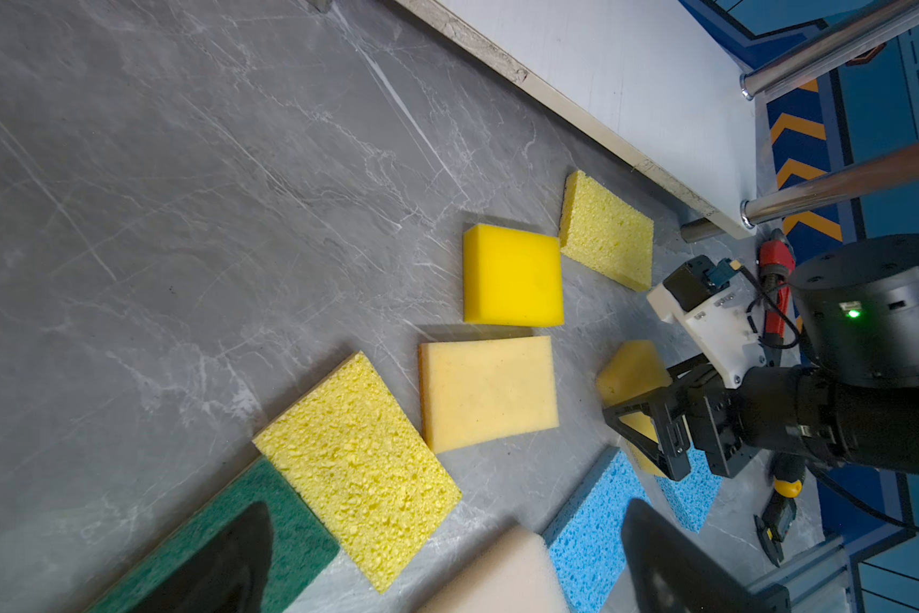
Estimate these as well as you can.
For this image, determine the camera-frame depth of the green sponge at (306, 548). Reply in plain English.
The green sponge at (306, 548) sits 19.9 cm from the camera.
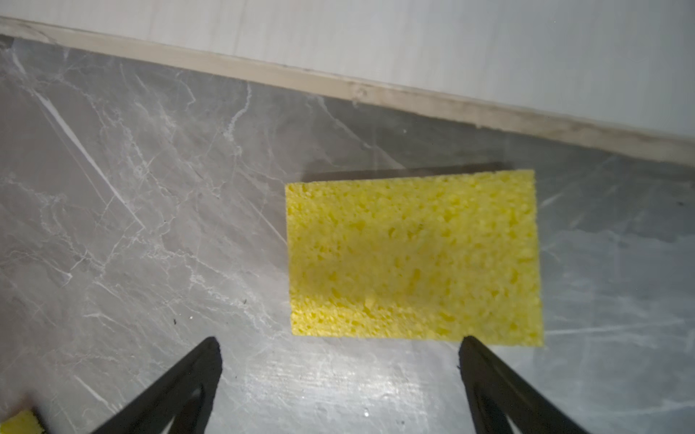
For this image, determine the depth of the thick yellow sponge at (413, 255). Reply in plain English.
The thick yellow sponge at (413, 255) sits 12.4 cm from the camera.
